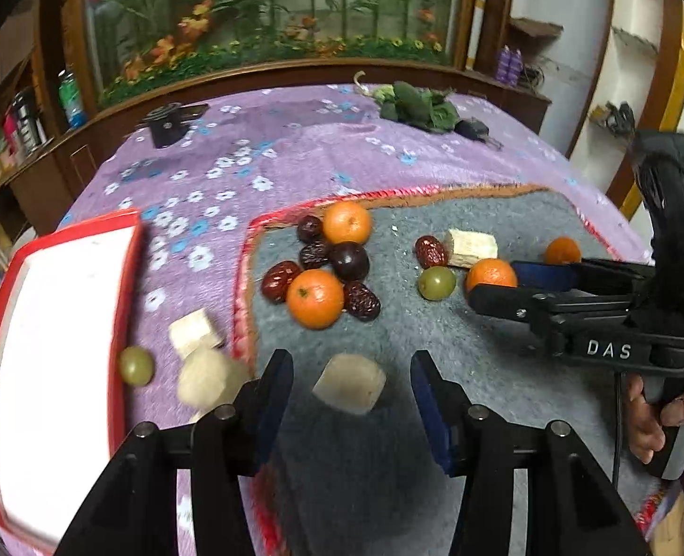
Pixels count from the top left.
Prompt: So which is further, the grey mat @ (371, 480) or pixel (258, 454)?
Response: Probably the grey mat @ (371, 480).

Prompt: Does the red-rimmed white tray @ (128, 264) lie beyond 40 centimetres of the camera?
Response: no

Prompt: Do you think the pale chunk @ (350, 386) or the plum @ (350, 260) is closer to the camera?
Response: Should be the pale chunk.

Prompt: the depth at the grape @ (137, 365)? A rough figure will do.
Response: I'd estimate 14 centimetres.

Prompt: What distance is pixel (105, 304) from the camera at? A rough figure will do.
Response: Roughly 18 centimetres from the viewpoint.

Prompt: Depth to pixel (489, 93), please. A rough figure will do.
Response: Estimated at 112 centimetres.

